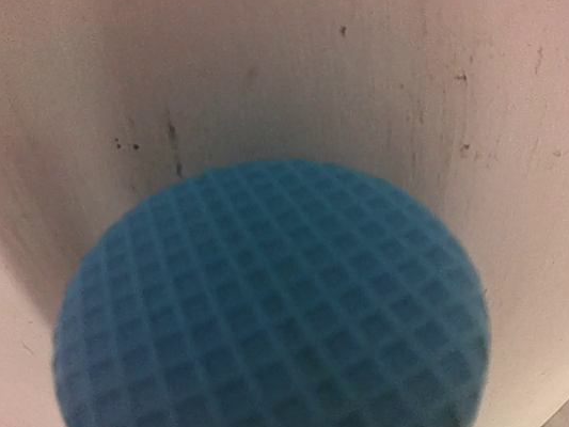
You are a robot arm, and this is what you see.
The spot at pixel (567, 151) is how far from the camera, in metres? 0.05 m
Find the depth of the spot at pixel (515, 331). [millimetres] 82 mm
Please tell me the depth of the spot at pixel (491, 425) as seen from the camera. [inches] 5 in
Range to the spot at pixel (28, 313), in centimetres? 7 cm
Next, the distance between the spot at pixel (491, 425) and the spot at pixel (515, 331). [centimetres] 9 cm
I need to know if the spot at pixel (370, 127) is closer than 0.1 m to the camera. yes
